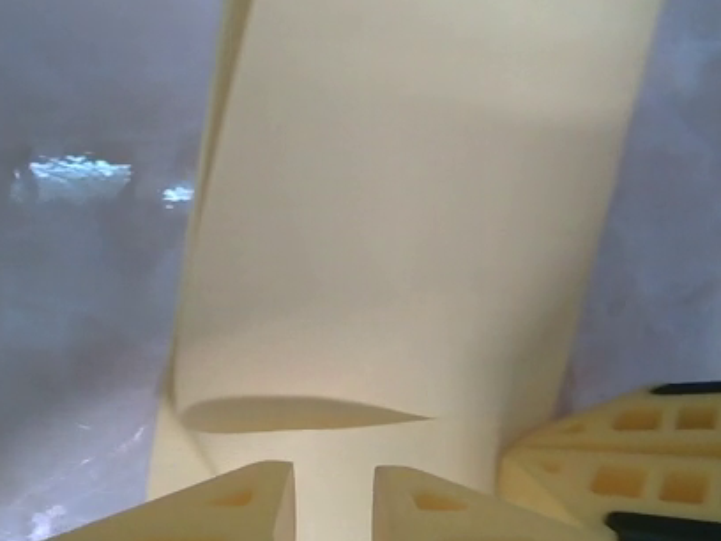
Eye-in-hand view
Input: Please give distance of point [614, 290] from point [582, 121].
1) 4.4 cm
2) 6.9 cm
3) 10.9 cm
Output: 1)
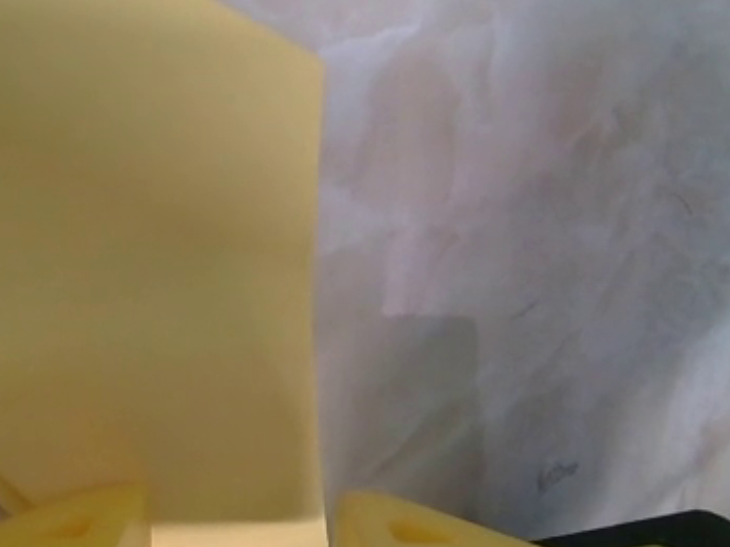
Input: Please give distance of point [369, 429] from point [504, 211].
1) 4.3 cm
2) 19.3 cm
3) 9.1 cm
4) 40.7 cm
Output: 1)
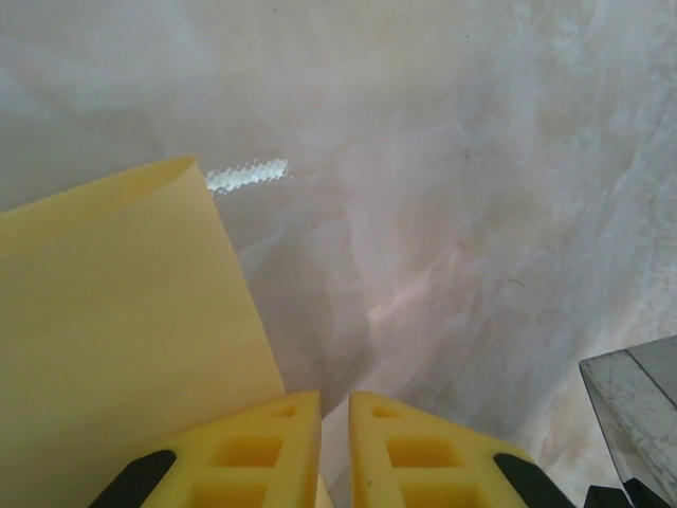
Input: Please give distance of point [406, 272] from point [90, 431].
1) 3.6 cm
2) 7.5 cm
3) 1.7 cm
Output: 2)
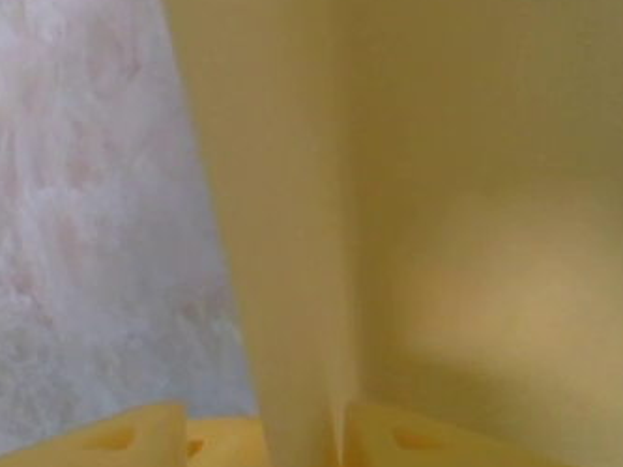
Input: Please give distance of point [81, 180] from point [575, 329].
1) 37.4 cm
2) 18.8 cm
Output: 2)
